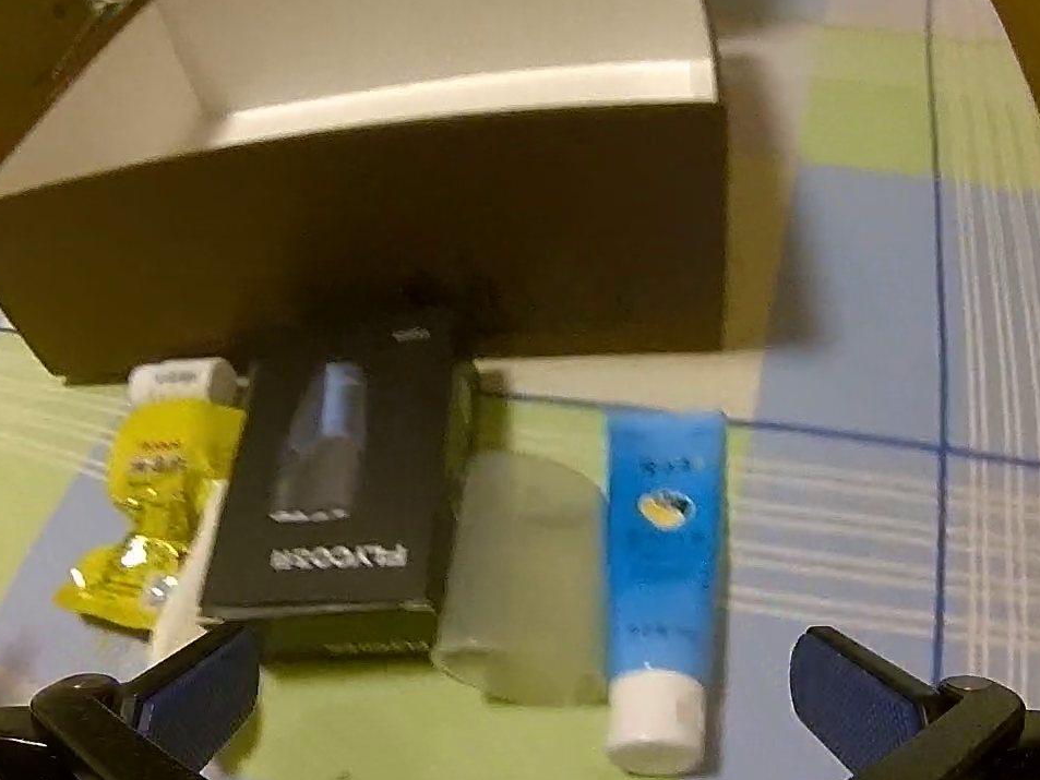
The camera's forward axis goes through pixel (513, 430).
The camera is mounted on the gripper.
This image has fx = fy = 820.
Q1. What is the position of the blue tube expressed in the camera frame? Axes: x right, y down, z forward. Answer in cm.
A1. 5.3, 1.0, 29.4

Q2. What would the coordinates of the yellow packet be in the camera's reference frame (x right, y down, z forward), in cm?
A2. -14.5, 0.5, 31.7

